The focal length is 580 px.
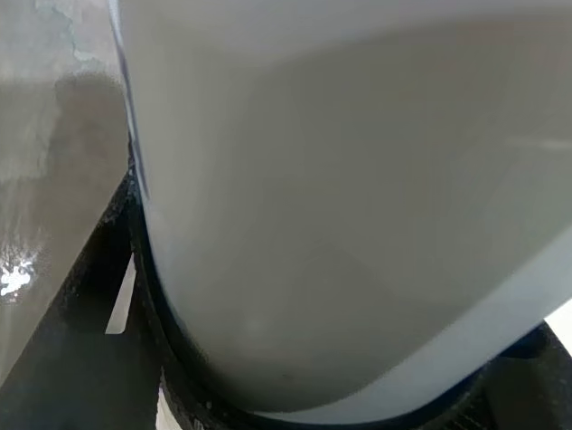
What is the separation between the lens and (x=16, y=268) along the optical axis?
0.26m

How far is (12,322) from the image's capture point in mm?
251

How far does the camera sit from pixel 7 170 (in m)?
0.26

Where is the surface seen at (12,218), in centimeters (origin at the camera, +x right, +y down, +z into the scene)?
(-12.9, 0.2, 25.8)

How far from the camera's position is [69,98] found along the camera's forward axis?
270mm

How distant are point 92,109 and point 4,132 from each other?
0.142ft

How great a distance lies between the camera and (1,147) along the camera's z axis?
262mm

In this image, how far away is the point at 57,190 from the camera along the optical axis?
263mm

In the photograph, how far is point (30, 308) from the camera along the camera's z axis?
253mm

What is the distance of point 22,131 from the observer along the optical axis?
0.27m

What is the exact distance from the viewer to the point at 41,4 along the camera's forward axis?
10.86 inches

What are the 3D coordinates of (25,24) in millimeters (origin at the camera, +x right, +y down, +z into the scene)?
(-130, -95, 273)

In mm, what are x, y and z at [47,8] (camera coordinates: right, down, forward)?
(-120, -104, 276)
